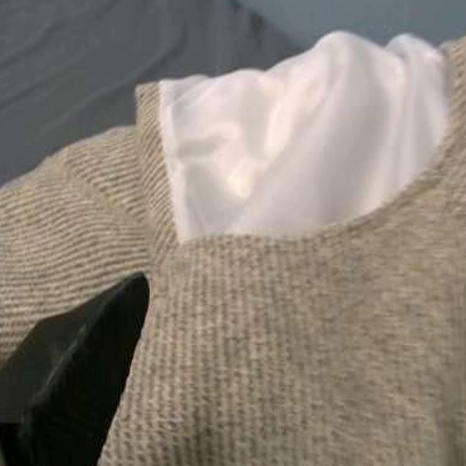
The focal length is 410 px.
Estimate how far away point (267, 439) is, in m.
0.173
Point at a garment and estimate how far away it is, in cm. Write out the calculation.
Pixel: (290, 148)
Endpoints: (168, 175), (448, 97)
Span in the image = sqrt((448 - 168)**2 + (175 - 97)**2) = 291 px
True span ~ 19.7 cm
Distance from the camera = focal length * true span / span in the image = 410 * 19.7 / 291 = 27.8 cm
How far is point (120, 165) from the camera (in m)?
0.320
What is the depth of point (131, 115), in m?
0.426
